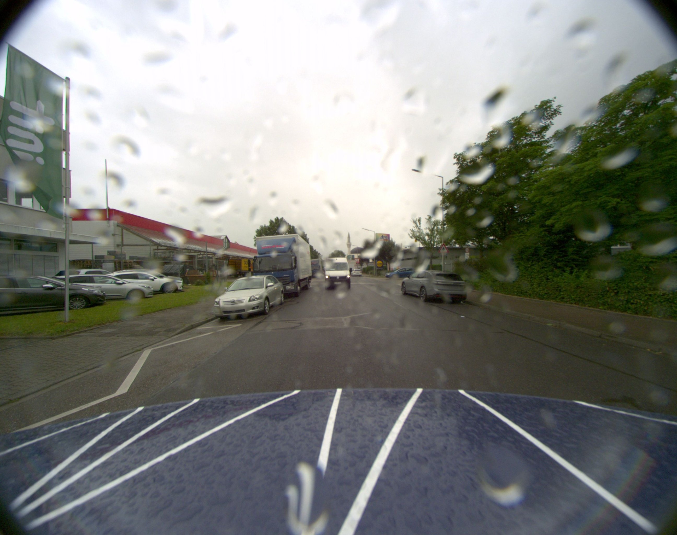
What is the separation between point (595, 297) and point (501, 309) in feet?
8.61

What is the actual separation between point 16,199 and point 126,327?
17923 millimetres

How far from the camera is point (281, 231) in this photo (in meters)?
40.6

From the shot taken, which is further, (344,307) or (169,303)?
(169,303)

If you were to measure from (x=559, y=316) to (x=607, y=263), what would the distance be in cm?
325

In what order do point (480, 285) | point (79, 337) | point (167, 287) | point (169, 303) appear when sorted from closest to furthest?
point (79, 337), point (169, 303), point (480, 285), point (167, 287)

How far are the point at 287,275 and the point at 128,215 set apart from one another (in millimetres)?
30820

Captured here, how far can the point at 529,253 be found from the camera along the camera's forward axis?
35.1ft

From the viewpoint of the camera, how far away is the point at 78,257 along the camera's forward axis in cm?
2812

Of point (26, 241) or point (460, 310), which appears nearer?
point (460, 310)

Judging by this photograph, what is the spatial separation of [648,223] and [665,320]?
2.90m

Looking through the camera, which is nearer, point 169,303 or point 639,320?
point 639,320

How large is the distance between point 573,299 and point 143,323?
48.4 ft

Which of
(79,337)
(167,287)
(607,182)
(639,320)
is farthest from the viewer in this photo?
(167,287)

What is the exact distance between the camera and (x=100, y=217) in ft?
91.9

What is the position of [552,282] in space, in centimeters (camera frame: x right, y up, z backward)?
(839, -50, -939)

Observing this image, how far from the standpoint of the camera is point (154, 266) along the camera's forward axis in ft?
77.9

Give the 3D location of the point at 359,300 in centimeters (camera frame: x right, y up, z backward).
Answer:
(99, -157, -1218)

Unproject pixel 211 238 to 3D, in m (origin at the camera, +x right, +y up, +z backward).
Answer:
(-28.20, 6.94, -52.19)

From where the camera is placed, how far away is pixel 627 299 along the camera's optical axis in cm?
697

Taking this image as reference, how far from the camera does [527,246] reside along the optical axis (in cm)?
1025

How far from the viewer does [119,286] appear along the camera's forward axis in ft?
39.3

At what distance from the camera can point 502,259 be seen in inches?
472
